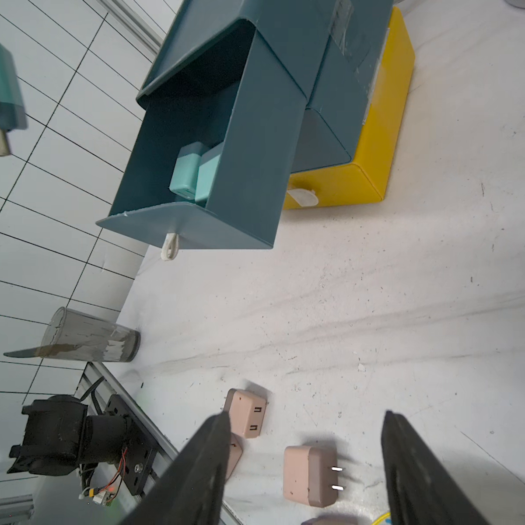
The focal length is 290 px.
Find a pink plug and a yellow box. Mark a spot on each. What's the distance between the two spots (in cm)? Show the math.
Pink plug: at (307, 475), depth ≈ 26.2 cm
Yellow box: at (379, 137), depth ≈ 32.2 cm
Gap in the image plane ≈ 31.6 cm
Depth gap = 32.2 - 26.2 = 6.0 cm
Distance = sqrt(gap in the image plane^2 + depth gap^2) = sqrt(31.6^2 + 6.0^2) = 32.2 cm
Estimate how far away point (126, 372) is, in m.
0.58
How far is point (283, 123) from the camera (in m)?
0.22
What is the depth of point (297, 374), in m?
0.34
